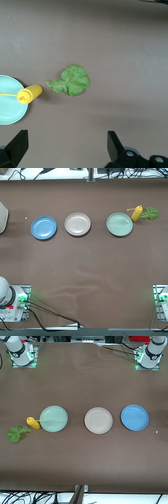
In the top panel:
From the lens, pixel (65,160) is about 585 mm away.
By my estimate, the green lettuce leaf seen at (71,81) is 540 mm from the camera.
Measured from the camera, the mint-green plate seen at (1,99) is 535 mm away.
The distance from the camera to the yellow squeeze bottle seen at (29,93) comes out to 420 mm.
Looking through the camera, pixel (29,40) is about 523 mm away.
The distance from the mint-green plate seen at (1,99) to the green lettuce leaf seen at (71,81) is 298 mm.
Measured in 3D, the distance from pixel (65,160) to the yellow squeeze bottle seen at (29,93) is 359 mm.
